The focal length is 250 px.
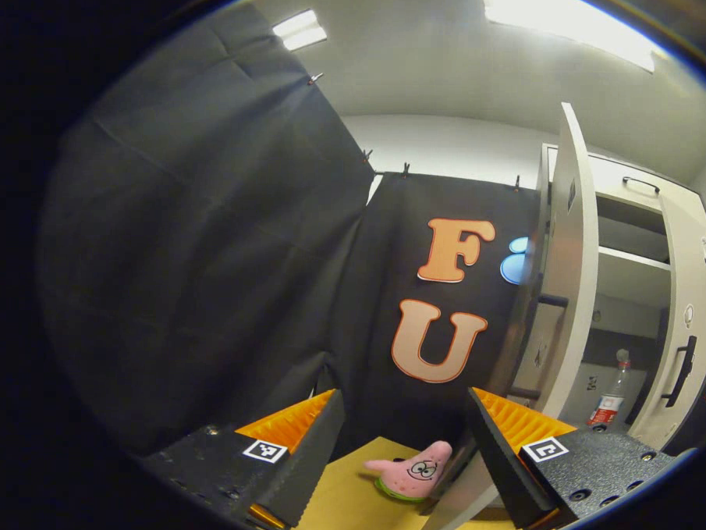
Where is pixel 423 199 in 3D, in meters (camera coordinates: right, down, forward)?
(0.309, -0.338, 1.052)

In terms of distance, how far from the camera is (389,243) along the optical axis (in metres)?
1.042

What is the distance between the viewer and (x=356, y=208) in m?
1.074

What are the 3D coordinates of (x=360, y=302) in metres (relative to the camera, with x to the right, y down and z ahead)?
(0.025, 0.164, 0.956)

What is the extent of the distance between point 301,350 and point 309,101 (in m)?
0.937

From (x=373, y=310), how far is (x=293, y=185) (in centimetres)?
60.0

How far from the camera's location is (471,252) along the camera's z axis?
2.822ft

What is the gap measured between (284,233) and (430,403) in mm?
823

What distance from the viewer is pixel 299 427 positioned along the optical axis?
0.095 metres

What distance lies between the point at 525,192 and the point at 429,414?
3.637 feet

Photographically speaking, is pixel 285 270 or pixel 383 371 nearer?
pixel 285 270

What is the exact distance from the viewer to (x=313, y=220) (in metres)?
0.811

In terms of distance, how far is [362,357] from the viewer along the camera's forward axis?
3.020 feet

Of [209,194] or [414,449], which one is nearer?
[209,194]

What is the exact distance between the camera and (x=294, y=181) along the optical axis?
0.698 m

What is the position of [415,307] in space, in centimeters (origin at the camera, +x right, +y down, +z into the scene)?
(22.6, 18.0, 88.4)

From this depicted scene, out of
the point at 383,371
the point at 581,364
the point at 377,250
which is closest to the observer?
the point at 581,364

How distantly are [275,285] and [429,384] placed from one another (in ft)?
2.123

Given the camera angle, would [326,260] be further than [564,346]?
Yes

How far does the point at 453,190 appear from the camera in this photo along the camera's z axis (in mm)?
998

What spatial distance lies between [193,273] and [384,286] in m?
0.701

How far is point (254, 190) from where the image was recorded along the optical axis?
1.904 ft

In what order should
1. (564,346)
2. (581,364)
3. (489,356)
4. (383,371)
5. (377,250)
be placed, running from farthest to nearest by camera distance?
(377,250) → (383,371) → (489,356) → (581,364) → (564,346)
